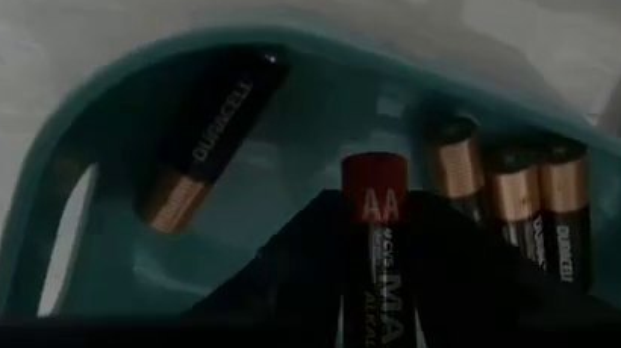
In the image, the sideways direction away from the battery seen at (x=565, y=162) for the gripper is left.
If the robot picked up the battery, it would carry it to the red end cap seen at (x=374, y=171) by moving it to the left in the frame.
